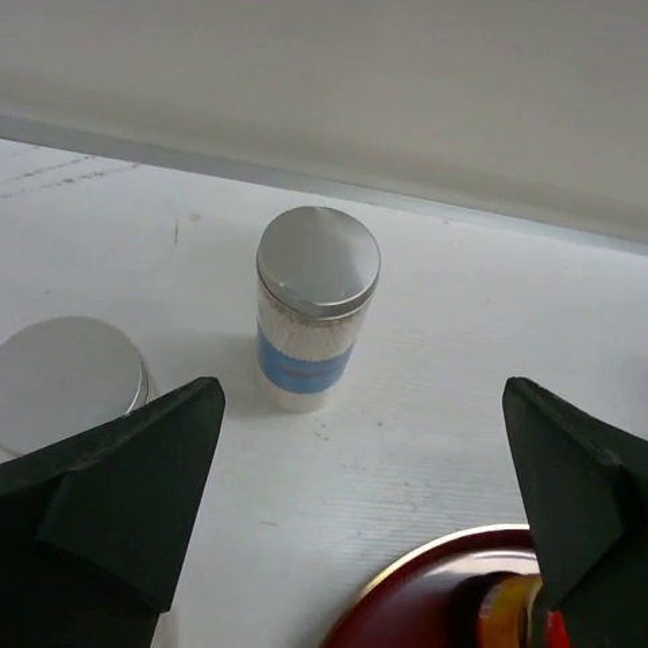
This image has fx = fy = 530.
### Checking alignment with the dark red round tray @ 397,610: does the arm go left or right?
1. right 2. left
1. right

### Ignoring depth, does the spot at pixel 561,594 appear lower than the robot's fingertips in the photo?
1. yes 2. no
1. yes

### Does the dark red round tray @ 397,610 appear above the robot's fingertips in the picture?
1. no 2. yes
1. no

